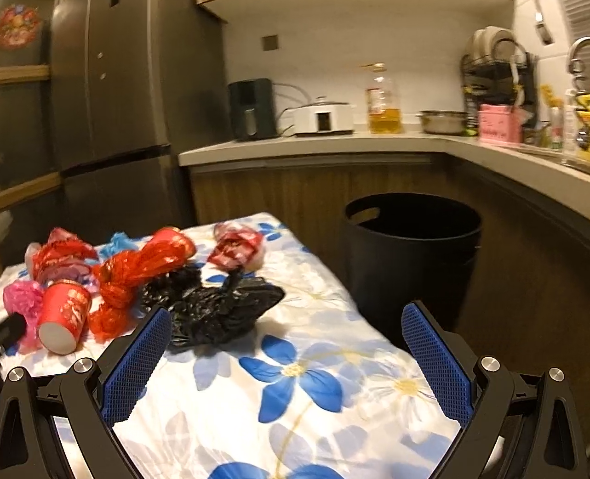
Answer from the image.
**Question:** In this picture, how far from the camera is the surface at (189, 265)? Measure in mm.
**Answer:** 323

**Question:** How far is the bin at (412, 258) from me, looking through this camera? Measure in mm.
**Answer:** 317

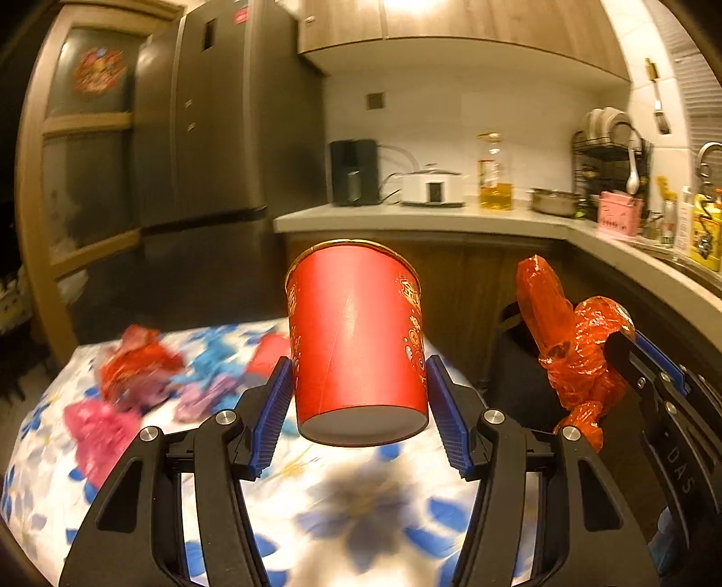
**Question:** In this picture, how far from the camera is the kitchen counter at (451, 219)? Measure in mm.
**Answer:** 787

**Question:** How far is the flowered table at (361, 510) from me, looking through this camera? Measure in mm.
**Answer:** 188

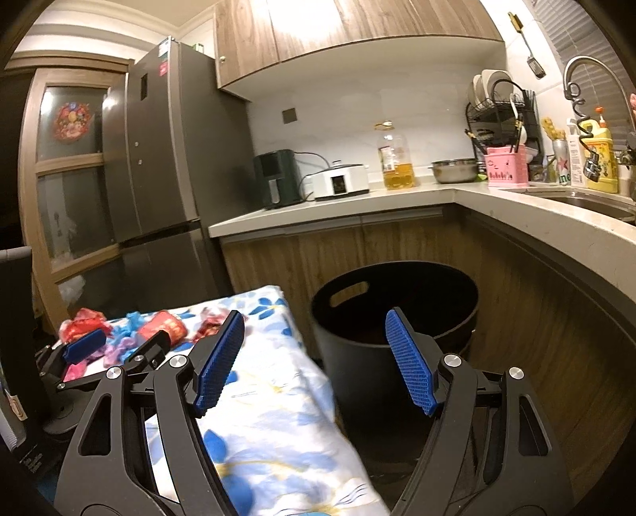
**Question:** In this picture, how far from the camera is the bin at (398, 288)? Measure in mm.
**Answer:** 400

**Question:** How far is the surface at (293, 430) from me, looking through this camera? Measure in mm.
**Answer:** 203

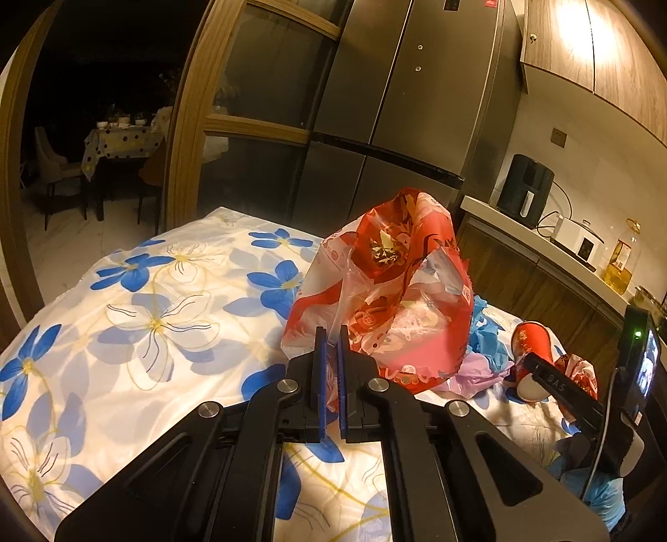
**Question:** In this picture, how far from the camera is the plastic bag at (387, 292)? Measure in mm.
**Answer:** 135

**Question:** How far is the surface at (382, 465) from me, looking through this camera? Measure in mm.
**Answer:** 137

